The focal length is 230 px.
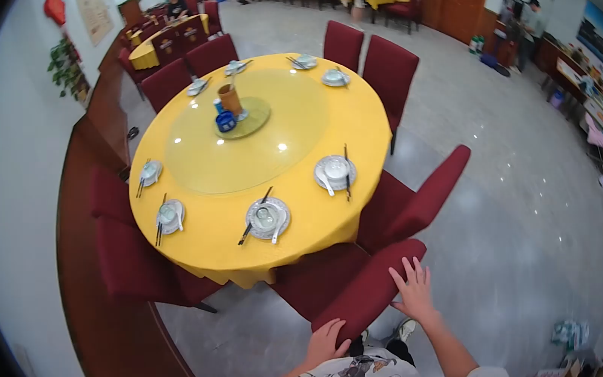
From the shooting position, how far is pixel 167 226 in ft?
3.028

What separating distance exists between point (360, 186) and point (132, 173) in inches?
51.80

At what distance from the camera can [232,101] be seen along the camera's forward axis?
3.908 ft

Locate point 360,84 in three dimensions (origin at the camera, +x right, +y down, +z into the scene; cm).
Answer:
(34.2, -62.5, 126.0)

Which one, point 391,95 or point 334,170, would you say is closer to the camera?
point 334,170

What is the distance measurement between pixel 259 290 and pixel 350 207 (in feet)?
3.126

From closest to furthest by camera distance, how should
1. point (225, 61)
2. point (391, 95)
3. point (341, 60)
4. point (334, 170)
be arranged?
1. point (334, 170)
2. point (391, 95)
3. point (341, 60)
4. point (225, 61)

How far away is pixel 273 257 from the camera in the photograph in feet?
2.742

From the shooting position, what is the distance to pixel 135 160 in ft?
4.096

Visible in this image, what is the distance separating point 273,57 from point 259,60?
0.115 m

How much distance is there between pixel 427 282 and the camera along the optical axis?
503mm

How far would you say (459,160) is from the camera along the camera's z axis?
2.307 feet

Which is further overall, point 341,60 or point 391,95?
point 341,60

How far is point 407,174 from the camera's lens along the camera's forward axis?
2.004m

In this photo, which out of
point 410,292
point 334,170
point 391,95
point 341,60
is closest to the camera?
point 410,292

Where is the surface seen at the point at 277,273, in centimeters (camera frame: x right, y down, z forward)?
(-12.1, 40.3, 105.8)

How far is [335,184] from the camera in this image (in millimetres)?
917

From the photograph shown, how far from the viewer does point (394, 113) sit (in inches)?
57.94

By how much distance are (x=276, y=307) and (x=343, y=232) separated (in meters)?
0.883

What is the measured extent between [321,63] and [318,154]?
0.837 m

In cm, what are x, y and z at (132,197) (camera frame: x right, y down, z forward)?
(-96.6, 6.3, 106.1)

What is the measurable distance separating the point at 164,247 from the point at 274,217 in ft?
1.792
